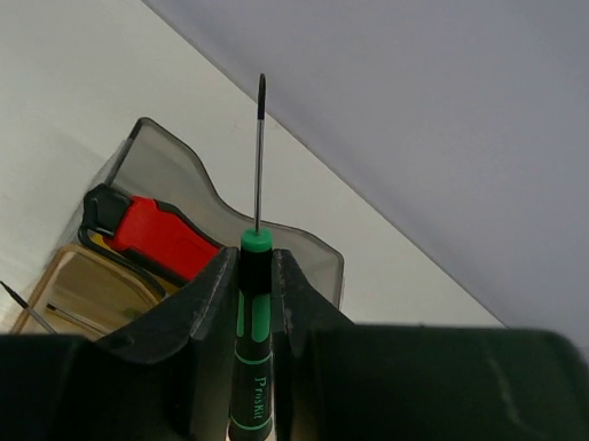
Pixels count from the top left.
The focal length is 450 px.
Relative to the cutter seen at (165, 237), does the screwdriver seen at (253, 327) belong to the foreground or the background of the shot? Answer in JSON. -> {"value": "the foreground"}
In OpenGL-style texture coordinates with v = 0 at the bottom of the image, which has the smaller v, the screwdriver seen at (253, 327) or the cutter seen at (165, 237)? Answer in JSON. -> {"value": "the screwdriver"}
